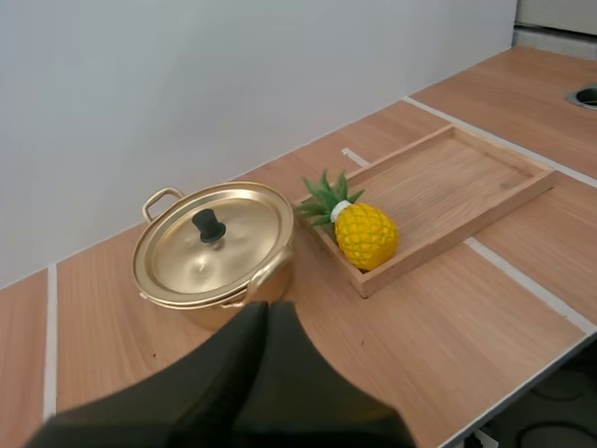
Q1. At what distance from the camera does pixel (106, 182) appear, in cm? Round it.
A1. 52

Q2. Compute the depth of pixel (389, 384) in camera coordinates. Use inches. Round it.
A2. 13

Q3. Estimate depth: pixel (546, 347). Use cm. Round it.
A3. 31

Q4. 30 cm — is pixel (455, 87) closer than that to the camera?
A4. Nope

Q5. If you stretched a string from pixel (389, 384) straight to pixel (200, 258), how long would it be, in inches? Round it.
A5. 8

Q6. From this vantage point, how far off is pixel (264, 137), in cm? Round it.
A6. 59

